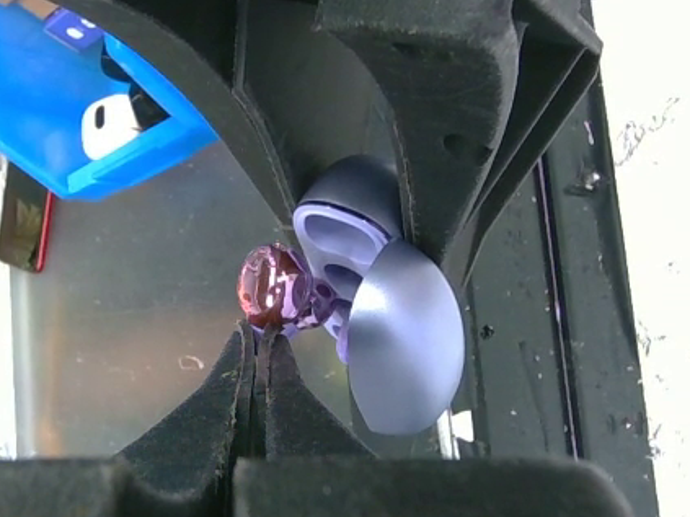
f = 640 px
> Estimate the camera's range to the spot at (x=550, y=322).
0.335 m
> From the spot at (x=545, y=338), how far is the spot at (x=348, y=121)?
0.214 m
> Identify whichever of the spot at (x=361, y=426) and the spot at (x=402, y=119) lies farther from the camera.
the spot at (x=361, y=426)
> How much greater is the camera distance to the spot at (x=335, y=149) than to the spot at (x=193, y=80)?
0.038 m
